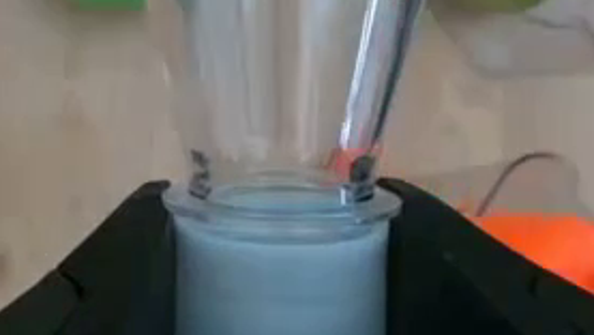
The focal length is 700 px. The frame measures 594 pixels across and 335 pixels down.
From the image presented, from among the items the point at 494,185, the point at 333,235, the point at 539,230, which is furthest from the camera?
the point at 494,185

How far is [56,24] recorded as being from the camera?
0.354 meters

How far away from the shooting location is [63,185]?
357mm

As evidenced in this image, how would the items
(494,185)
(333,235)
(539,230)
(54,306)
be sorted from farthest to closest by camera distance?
1. (494,185)
2. (539,230)
3. (333,235)
4. (54,306)

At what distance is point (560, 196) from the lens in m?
0.496

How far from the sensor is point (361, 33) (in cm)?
9.4

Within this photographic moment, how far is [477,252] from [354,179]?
0.020 meters

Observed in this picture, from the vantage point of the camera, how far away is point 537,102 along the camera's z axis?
489 millimetres

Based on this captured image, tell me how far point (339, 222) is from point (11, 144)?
0.974ft

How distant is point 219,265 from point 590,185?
46.7cm

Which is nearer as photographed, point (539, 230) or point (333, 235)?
point (333, 235)

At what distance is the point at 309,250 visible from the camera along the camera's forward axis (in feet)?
0.291

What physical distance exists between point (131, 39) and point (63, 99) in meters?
0.051

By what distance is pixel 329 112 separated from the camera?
9.5cm

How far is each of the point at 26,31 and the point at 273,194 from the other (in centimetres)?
30.0

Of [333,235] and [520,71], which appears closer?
[333,235]

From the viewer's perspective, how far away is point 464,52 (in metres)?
0.464

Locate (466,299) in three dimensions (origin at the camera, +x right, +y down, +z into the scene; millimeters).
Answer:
(17, 13, 75)

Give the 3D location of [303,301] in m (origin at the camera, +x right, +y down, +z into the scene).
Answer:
(0.000, 0.017, 0.090)

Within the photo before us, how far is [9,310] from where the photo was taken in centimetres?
6.4

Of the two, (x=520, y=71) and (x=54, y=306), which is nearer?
(x=54, y=306)

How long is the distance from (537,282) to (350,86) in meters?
0.034

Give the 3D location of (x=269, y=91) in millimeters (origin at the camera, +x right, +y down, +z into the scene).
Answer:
(-4, -10, 94)
